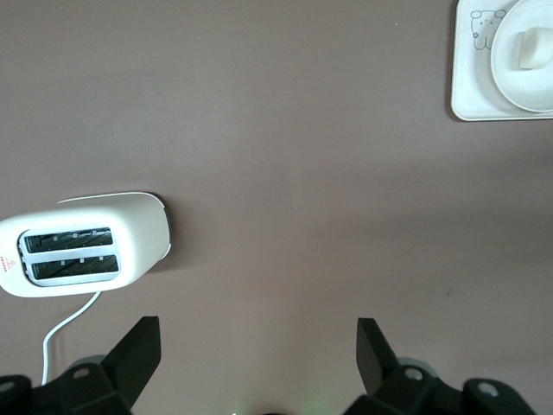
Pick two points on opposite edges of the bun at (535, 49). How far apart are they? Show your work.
Actual size ≈ 6.5 cm
Opposite edges: (535, 28), (535, 68)
Size in the image = 68 − 28 = 40 px
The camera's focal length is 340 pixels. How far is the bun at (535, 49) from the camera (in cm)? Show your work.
Depth = focal length × actual size / size in the image = 340 × 6.5 / 40 = 55.2 cm
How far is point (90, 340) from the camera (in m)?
0.689
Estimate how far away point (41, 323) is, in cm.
68.0
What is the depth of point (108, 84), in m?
0.592
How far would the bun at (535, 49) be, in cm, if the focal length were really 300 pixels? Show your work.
Depth = focal length × actual size / size in the image = 300 × 6.5 / 40 = 48.8 cm
